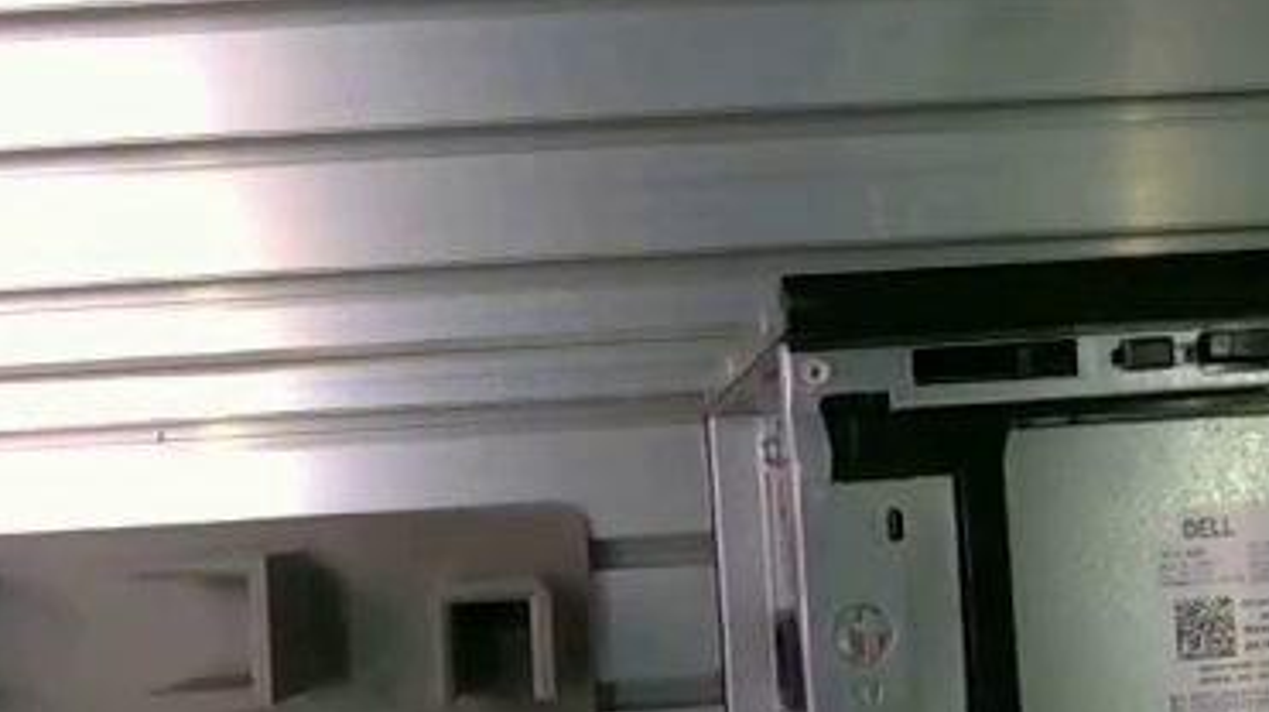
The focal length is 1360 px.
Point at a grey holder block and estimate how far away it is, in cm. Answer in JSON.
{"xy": [295, 638], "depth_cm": 35.5}
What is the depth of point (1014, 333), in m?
0.217
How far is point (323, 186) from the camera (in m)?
0.383
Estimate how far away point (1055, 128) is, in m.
0.391
